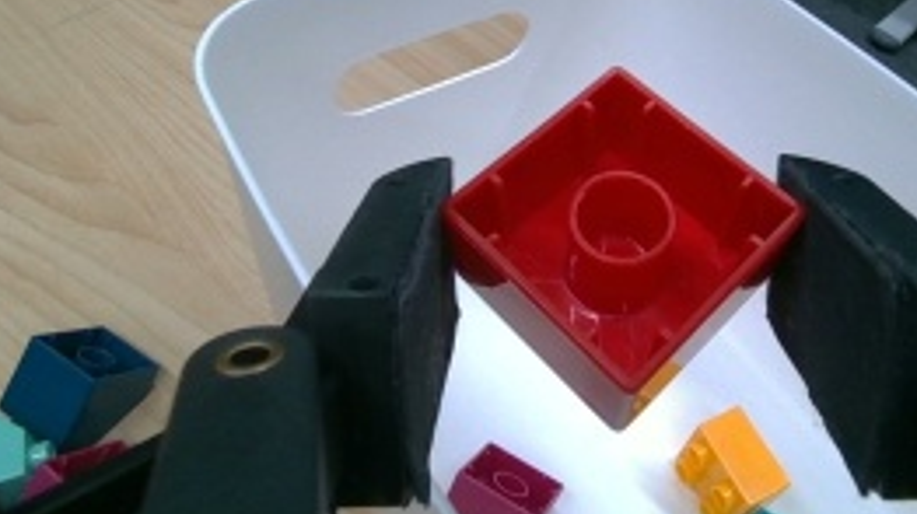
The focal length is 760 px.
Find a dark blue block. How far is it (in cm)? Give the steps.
Position in the image: (82, 379)
Edge pixels: (39, 434), (114, 333)
Size in pixels = sqrt((114 - 39)^2 + (434 - 333)^2) = 126 px
True size ≈ 4.4 cm
Distance = focal length * true size / size in pixels = 760 * 4.4 / 126 = 26.5 cm
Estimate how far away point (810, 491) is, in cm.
29.1
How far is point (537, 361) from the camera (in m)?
0.312
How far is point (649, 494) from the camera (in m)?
0.282
